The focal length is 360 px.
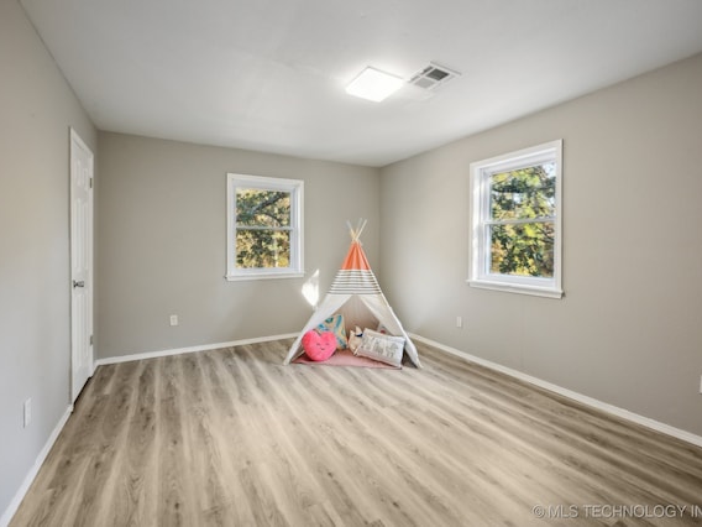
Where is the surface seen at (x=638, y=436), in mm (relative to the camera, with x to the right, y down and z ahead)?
(1873, 1122, 2310)

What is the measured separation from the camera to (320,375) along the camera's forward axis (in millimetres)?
3471

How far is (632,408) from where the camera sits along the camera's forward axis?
2522 millimetres

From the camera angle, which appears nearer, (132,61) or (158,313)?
(132,61)

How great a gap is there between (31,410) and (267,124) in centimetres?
278

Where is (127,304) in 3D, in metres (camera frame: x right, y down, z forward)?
(-2.35, 0.44, 3.91)

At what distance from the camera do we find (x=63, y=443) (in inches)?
90.5

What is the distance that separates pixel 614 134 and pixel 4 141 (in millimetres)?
3627

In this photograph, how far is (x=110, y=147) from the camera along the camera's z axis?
150 inches

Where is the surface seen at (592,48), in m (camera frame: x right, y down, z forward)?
(1.45, -1.29, 2.14)

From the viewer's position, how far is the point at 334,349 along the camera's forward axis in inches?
158

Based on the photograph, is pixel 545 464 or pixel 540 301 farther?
pixel 540 301

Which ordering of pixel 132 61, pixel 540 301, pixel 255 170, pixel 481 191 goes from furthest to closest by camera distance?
pixel 255 170 → pixel 481 191 → pixel 540 301 → pixel 132 61

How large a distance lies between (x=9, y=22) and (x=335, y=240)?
371 cm

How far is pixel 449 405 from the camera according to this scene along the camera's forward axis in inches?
111

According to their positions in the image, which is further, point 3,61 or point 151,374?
point 151,374

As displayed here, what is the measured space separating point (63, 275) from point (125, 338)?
153 cm

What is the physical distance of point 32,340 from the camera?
79.3 inches

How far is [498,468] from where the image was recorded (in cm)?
201

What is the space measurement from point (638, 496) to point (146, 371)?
3.86 m

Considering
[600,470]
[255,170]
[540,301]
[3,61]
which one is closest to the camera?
[3,61]

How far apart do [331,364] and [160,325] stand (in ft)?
6.42

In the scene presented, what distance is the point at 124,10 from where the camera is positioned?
1885mm
